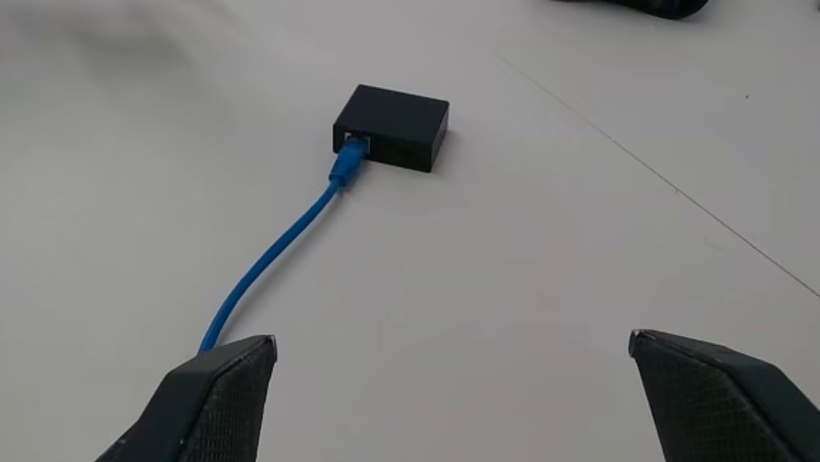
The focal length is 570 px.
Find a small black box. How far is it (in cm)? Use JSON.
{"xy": [400, 125], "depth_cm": 27.9}
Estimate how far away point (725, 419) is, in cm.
7.4
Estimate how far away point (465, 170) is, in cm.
28.6
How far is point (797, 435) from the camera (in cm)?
6.4
